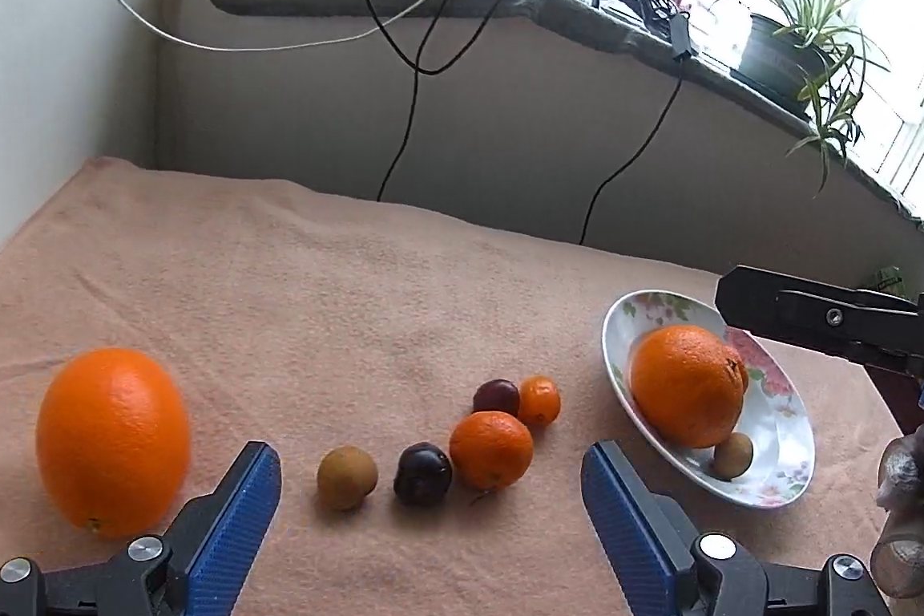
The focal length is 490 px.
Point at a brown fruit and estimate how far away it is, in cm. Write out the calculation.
Position in the image: (347, 476)
Edges: (316, 479), (378, 479)
Apparent size = 378 - 316 = 62 px
Real size: about 2.5 cm
Distance = focal length * real size / apparent size = 490 * 2.5 / 62 = 19.8 cm
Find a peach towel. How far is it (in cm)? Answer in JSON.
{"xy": [361, 298], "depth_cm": 29.0}
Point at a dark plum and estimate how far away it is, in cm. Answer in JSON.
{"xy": [423, 472], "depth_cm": 19.8}
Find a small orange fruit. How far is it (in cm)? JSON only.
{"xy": [538, 399], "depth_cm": 24.6}
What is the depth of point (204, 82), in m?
0.419
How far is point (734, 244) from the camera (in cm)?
59.8
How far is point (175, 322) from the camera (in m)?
0.239
